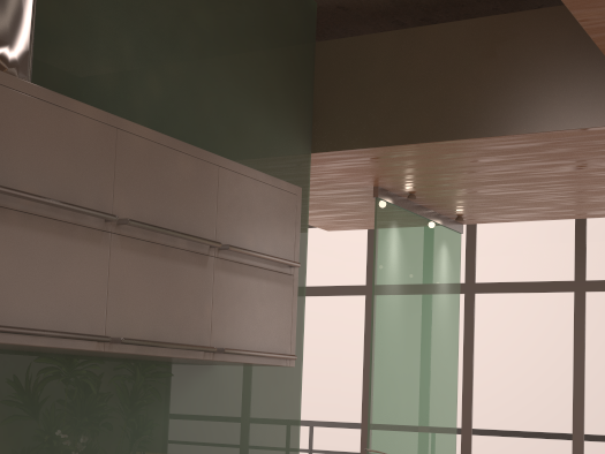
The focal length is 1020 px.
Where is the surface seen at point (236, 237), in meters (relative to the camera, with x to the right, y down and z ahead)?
(-0.24, 0.04, 3.83)

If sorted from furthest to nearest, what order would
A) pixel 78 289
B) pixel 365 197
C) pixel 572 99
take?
pixel 365 197, pixel 572 99, pixel 78 289

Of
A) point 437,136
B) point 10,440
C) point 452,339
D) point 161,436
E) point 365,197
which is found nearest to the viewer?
point 10,440

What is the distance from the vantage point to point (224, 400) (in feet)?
14.3

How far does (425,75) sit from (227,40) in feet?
3.20

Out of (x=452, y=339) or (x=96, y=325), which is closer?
(x=96, y=325)

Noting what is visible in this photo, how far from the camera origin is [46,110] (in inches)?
119

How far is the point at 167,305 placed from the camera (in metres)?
3.45

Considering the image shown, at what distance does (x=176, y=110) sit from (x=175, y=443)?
1.34 meters

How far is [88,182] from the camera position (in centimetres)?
315

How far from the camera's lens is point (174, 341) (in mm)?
3467

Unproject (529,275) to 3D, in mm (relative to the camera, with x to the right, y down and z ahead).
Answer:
(2026, 437, 8991)

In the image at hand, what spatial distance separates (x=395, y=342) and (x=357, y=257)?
3.96 m

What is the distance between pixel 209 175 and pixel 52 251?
839 mm

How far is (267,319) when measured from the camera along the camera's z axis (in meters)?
3.98

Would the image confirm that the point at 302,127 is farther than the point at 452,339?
No

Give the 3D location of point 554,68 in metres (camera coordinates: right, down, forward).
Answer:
(1.13, -0.70, 4.54)

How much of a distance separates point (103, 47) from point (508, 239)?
19.6 feet

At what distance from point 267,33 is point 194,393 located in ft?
5.68

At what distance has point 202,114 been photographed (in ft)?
14.2

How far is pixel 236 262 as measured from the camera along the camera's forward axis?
12.6 feet

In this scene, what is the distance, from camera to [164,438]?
13.1 feet

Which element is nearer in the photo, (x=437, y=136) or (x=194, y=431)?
(x=194, y=431)
